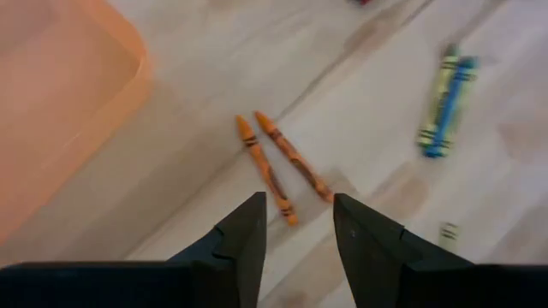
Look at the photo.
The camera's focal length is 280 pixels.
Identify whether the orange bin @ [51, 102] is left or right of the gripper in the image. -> left
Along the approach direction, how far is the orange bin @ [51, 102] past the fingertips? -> approximately 8.2 cm
